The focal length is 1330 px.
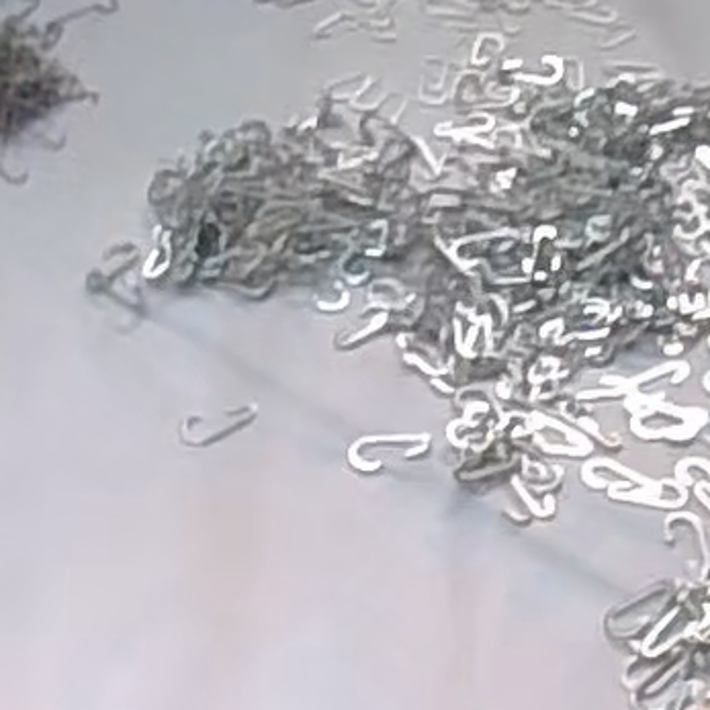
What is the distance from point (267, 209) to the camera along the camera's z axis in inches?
27.87

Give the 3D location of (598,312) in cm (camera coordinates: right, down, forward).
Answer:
(12.4, -2.2, 67.4)

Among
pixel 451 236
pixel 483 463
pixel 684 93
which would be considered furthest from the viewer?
pixel 684 93

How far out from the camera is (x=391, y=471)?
1.966 feet

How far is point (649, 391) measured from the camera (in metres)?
0.637

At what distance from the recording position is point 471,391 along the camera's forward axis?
2.089 ft

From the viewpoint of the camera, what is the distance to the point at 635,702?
512 millimetres

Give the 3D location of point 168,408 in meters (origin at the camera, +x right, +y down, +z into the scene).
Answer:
(-0.086, 0.026, 0.633)

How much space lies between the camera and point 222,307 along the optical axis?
685mm

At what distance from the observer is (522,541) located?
1.868 ft

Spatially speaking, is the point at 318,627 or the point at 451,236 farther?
the point at 451,236

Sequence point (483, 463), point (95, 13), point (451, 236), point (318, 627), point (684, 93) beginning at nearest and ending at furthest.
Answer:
point (318, 627) < point (483, 463) < point (451, 236) < point (684, 93) < point (95, 13)

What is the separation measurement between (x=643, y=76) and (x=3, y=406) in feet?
1.453

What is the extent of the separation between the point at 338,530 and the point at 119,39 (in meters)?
0.422

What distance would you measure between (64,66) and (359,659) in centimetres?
45.7

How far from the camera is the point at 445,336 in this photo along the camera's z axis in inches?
26.10

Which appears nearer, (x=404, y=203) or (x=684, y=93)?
(x=404, y=203)

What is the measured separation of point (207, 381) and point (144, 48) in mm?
301

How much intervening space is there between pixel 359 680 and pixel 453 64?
45.2cm

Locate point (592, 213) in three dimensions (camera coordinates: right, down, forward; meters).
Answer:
(0.125, -0.074, 0.698)

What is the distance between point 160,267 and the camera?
0.697 meters

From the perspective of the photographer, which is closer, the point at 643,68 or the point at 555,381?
the point at 555,381

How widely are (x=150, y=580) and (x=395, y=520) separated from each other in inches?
4.22
